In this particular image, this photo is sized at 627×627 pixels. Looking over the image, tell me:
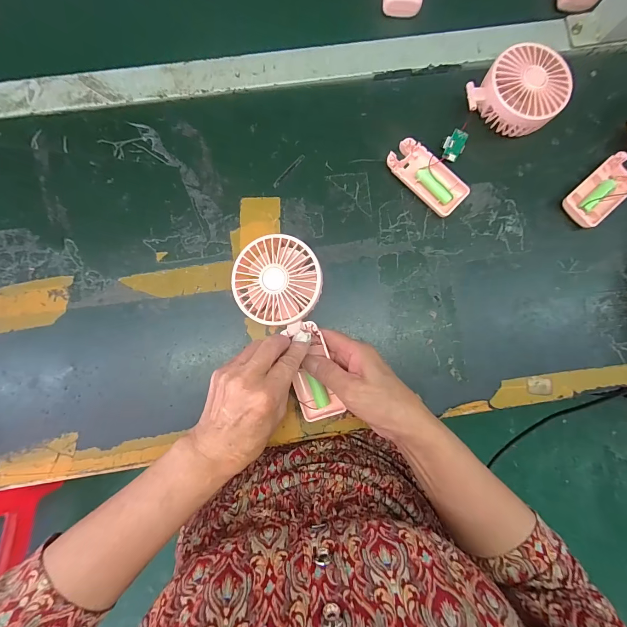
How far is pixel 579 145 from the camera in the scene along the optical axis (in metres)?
0.389

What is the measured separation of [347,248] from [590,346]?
0.954ft

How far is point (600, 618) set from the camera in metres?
0.235

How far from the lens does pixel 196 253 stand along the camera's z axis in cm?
35.7

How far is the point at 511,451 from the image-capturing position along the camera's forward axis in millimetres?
1056

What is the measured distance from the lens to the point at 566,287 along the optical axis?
368 millimetres

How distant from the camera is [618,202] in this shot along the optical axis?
1.211 feet

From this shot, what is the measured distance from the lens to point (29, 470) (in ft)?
1.074

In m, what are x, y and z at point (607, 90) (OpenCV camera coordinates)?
(0.360, -0.273, 0.396)

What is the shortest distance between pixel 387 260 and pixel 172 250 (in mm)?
239

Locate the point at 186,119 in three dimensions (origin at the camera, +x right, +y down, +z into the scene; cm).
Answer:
(-14.6, -22.3, 37.3)

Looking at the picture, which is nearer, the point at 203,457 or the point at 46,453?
the point at 203,457

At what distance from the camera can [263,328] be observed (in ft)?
1.152

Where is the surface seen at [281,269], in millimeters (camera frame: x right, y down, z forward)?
(-31, -42, 308)

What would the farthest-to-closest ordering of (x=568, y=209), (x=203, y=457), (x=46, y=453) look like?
(x=568, y=209), (x=46, y=453), (x=203, y=457)

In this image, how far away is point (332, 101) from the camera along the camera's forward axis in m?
0.382

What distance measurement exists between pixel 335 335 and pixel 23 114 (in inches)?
16.93

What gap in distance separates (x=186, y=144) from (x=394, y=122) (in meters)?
0.241

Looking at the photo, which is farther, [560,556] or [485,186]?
[485,186]

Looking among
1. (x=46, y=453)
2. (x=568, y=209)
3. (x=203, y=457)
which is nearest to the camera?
(x=203, y=457)

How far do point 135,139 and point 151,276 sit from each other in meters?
0.163

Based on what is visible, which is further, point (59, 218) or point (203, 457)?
point (59, 218)

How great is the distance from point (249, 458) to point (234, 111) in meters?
0.371
